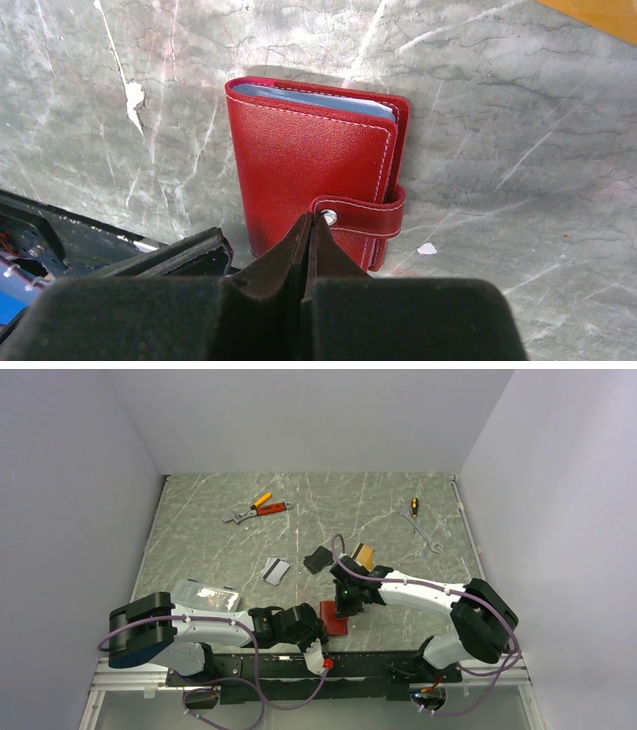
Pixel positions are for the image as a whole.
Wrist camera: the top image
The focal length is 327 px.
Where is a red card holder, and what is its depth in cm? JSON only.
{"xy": [315, 166], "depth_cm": 14.2}
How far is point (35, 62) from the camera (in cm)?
18.4
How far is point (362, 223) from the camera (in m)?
0.149
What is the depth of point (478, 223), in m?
0.151
